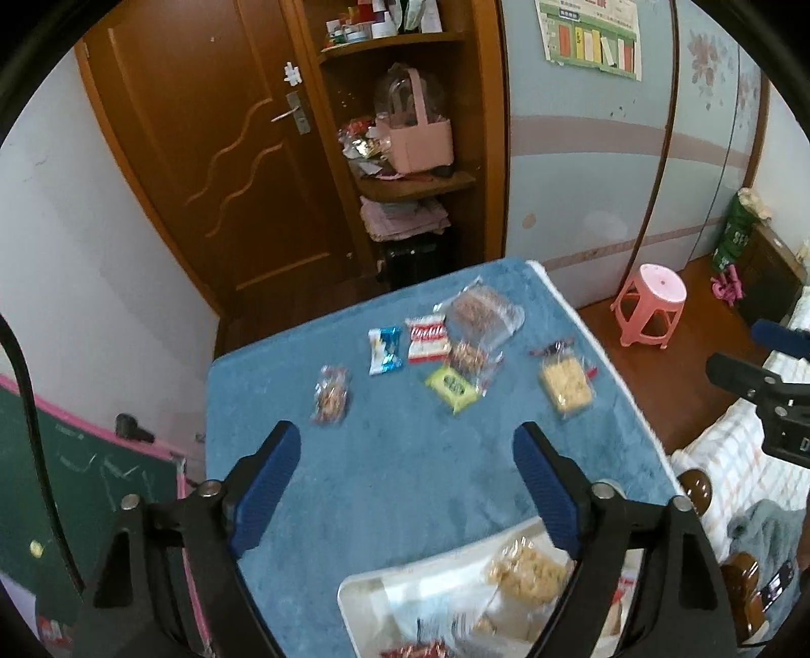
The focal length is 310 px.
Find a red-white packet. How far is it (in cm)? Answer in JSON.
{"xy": [428, 337], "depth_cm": 49.6}
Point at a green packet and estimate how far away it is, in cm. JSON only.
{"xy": [451, 387], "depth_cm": 43.5}
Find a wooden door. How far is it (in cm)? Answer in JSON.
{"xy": [212, 167], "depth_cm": 96.6}
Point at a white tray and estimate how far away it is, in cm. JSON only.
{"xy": [354, 597], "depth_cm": 25.5}
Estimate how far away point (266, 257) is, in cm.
140.1
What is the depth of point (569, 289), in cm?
117.8
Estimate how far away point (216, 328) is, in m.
1.494
